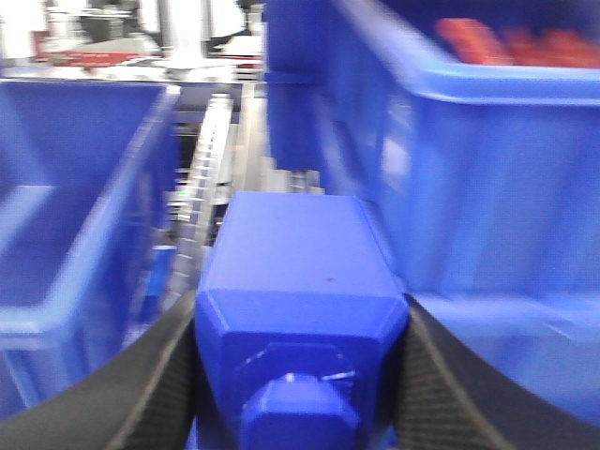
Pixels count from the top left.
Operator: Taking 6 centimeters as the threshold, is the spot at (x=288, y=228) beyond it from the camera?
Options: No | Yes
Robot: Yes
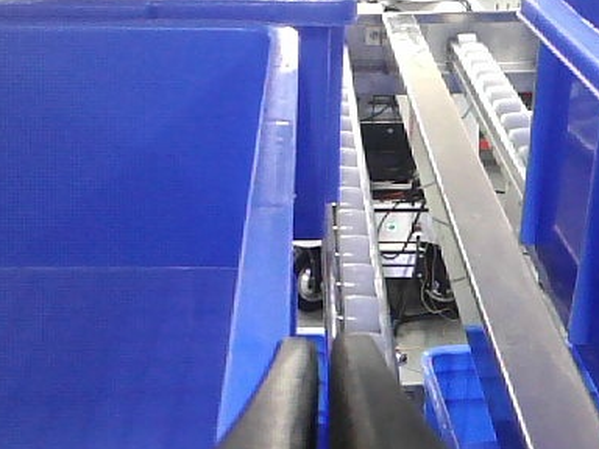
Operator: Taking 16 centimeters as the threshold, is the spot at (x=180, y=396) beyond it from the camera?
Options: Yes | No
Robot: Yes
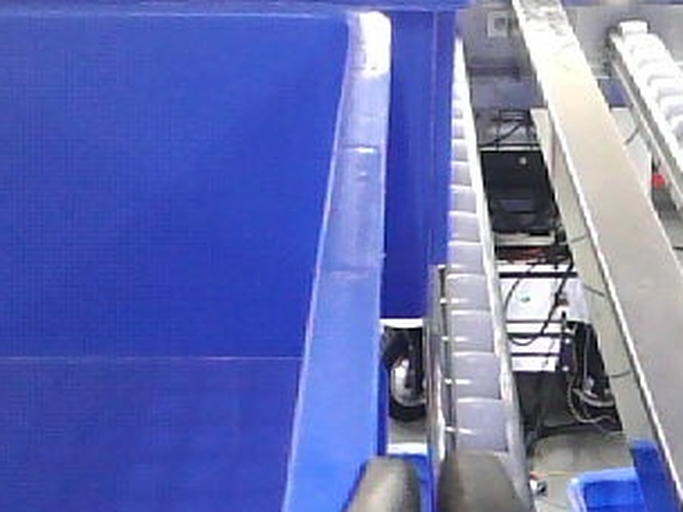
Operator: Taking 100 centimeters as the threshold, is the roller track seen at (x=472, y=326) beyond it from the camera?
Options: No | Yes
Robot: No
